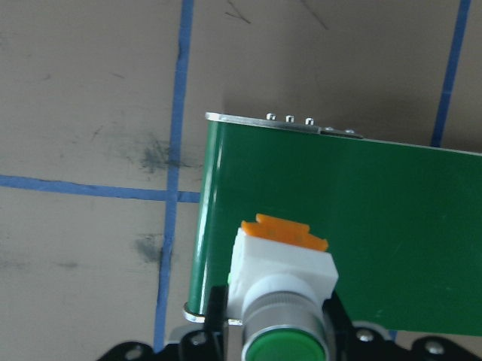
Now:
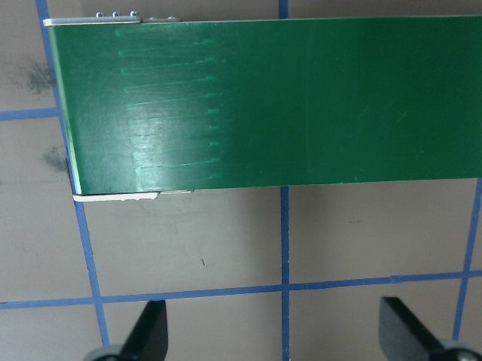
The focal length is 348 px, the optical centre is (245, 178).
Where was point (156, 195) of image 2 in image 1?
hidden
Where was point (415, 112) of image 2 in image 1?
out of view
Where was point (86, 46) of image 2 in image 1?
[251, 149]
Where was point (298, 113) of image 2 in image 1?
[463, 255]
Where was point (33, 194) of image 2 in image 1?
[111, 283]
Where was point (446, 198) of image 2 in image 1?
out of view
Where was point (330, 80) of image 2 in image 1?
out of view
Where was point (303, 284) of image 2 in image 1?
out of view
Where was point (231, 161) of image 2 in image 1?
[379, 298]
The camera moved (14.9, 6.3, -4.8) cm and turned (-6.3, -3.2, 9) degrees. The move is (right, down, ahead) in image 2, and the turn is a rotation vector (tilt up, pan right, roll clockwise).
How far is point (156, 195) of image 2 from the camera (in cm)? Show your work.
In image 1: hidden, so can't triangulate
Depth ≈ 33.6 cm
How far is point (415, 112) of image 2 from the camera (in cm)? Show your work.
In image 1: out of view, so can't triangulate
Depth ≈ 32.9 cm
